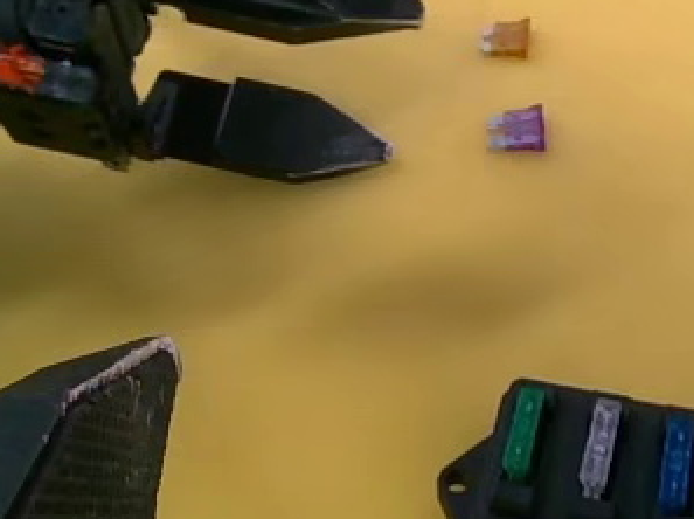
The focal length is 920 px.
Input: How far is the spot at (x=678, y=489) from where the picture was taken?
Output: 17.1 centimeters
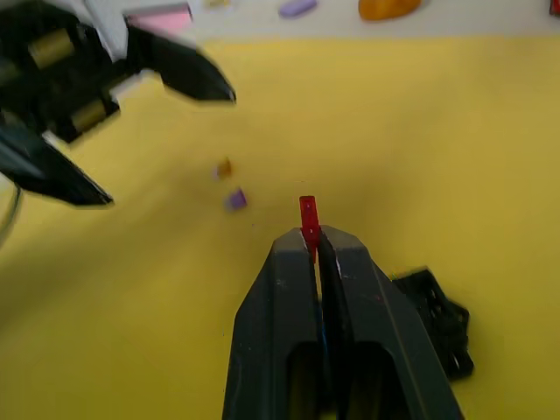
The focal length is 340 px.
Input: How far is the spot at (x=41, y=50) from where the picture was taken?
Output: 16.6 centimeters
